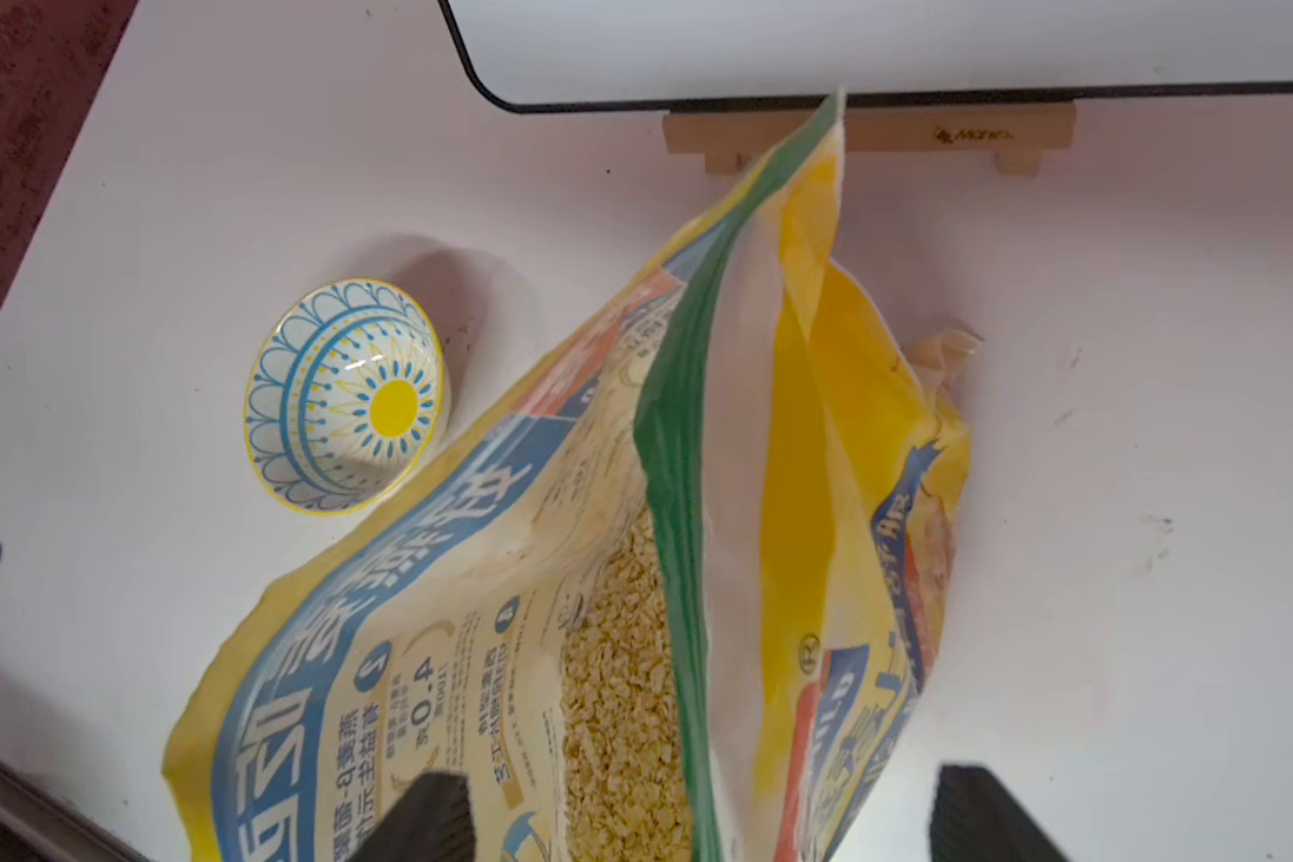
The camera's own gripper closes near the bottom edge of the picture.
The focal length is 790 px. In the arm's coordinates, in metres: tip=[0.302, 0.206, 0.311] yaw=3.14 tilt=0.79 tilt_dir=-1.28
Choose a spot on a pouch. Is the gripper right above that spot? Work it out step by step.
Pouch: pixel (370, 715)
Going straight down, the gripper lands at: (783, 750)
Offset right in the picture ≈ -0.102 m
Offset up in the picture ≈ 0.002 m
Picture right, in the arm's axes = (cos(yaw), sin(yaw)) = (cos(3.14), sin(3.14)) = (-1.000, 0.002)
Picture up, in the arm's axes = (-sin(yaw), cos(yaw)) = (-0.002, -1.000)
Move = offset right * picture right + offset up * picture up = -0.102 * (-1.000, 0.002) + 0.002 * (-0.002, -1.000) = (0.102, -0.002) m
Target = tip + move = (0.302, 0.206) + (0.102, -0.002) = (0.404, 0.204) m
Length of the move = sqrt(0.102^2 + (-0.002)^2) = 0.102 m
Lined up (within 0.02 m)? 0.102 >= 0.02, so no
